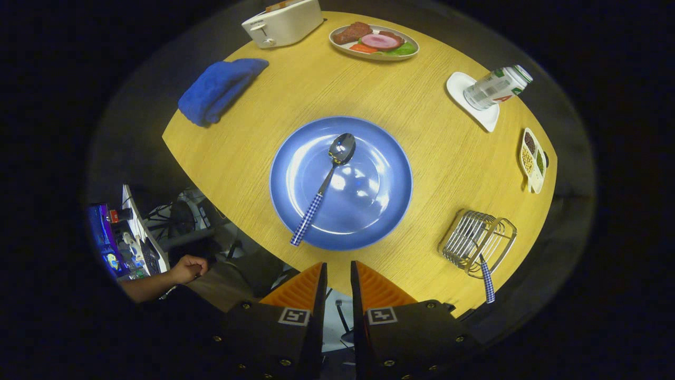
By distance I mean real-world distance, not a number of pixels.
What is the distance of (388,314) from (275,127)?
315 mm

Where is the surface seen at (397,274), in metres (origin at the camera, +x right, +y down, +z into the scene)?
(0.097, 0.153, 0.262)

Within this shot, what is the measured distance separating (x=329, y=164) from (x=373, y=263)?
19.3 centimetres

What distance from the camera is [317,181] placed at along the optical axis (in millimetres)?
254

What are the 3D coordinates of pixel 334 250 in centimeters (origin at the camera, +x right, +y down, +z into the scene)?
(-1.1, 8.8, 23.9)

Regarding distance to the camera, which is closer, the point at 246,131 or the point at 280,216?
the point at 280,216

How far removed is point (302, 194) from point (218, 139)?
238mm

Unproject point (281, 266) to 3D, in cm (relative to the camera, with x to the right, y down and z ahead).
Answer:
(-19.0, 25.0, 47.7)

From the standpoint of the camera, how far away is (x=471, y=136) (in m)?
0.237

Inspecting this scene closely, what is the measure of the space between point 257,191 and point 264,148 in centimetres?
8.5

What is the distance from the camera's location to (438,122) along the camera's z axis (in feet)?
0.789

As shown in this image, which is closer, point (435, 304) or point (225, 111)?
point (435, 304)

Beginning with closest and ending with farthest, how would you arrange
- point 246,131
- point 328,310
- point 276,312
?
1. point 276,312
2. point 246,131
3. point 328,310

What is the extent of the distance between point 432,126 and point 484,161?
0.435ft

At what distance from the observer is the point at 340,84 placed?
248 millimetres

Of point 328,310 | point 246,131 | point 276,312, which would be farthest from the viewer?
point 328,310

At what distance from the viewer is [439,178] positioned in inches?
9.77

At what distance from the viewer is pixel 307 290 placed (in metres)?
0.095

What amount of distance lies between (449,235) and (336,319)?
1428mm

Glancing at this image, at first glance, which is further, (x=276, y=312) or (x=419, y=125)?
(x=419, y=125)

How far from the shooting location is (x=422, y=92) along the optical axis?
23.7cm

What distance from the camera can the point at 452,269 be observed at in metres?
0.257

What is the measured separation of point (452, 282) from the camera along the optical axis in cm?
25.9
